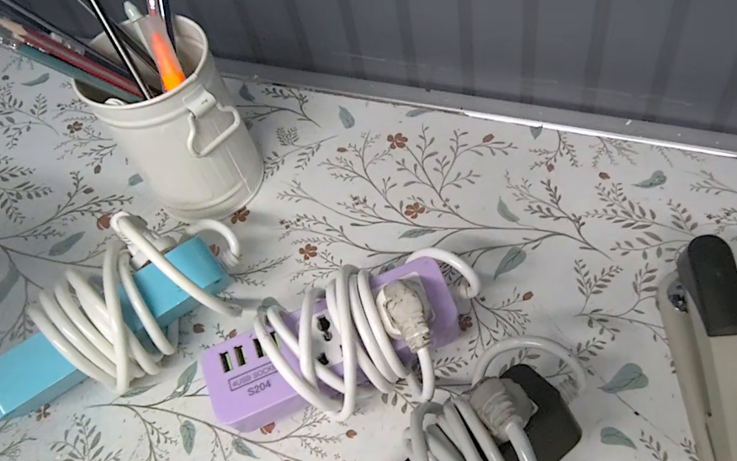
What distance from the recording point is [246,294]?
0.451 meters

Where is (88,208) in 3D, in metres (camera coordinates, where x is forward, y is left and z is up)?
(0.541, 0.235, 0.012)

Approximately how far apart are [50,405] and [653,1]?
0.515 m

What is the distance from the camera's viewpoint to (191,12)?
24.85 inches

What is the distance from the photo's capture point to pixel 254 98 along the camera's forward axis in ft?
1.917

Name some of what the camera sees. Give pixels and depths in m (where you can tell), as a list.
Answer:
- white cord (94, 315)
- purple plastic power strip (269, 395): 0.342 m

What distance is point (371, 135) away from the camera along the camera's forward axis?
525 millimetres

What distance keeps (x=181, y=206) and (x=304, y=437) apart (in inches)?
8.35

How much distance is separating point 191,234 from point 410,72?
0.258 m

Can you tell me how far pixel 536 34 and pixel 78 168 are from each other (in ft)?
1.377

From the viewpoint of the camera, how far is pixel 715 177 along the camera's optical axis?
1.385 feet

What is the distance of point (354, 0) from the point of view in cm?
53.6

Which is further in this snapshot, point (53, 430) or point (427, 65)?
point (427, 65)

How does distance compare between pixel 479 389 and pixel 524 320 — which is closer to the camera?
pixel 479 389

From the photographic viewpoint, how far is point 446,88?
562mm

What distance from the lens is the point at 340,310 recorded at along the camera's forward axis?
1.112 feet

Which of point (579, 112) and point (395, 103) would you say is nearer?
point (579, 112)

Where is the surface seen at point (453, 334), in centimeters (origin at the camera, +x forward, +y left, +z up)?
(35.9, -5.5, -6.4)
